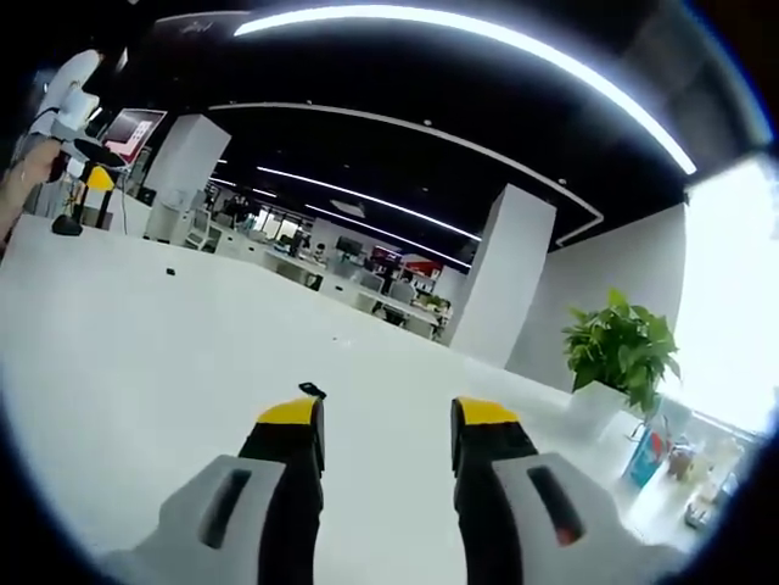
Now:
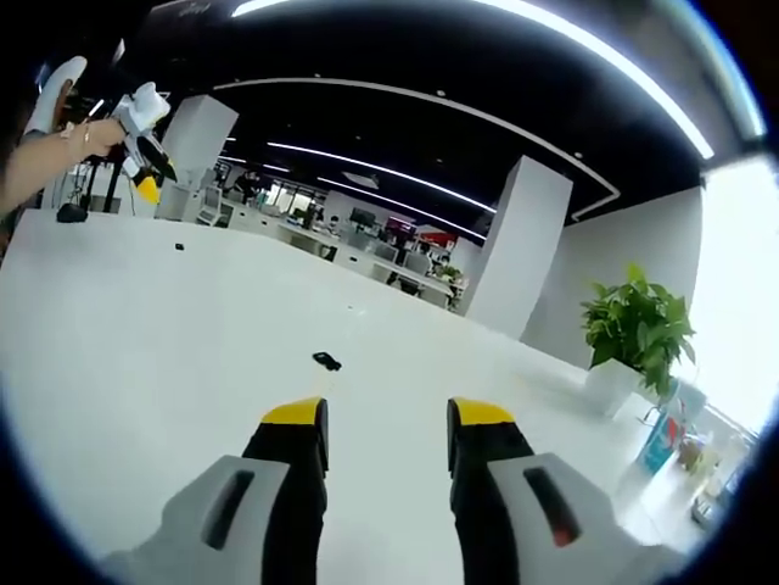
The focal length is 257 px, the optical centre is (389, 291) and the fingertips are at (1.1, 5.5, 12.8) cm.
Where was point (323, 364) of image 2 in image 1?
[308, 393]
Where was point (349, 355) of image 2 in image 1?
[336, 383]
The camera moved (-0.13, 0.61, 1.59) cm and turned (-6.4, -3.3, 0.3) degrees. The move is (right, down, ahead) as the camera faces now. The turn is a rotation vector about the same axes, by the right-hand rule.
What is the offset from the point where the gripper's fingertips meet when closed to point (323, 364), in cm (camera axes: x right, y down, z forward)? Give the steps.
Same point in image 1: (308, 393)
Lens distortion: small
Corrected for the turn = (308, 393) rotated by (6.4, 3.3, -0.3) degrees = (327, 360)
Shift in x = 327 - 323 = 4 px, too small to triangulate
Depth by eye ≈ 26.1 cm
Right of the camera ≈ -7.0 cm
Down from the camera ≈ 7.8 cm
From the fingertips = (right, down, depth) - fingertips = (-7.0, 7.8, 26.1) - (1.1, 5.5, 12.8) = (-8.1, 2.3, 13.3) cm
Between the fingers? no
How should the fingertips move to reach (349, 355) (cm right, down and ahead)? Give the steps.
Same point in image 1: (336, 383)
Lens distortion: small
Corrected for the turn = (336, 383) rotated by (6.4, 3.3, -0.3) degrees = (353, 351)
Shift in x = 353 - 349 = 4 px, too small to triangulate
Depth by eye ≈ 31.0 cm
Right of the camera ≈ -4.9 cm
Down from the camera ≈ 7.9 cm
From the fingertips = (right, down, depth) - fingertips = (-4.9, 7.9, 31.0) - (1.1, 5.5, 12.8) = (-6.0, 2.4, 18.2) cm
Between the fingers? no
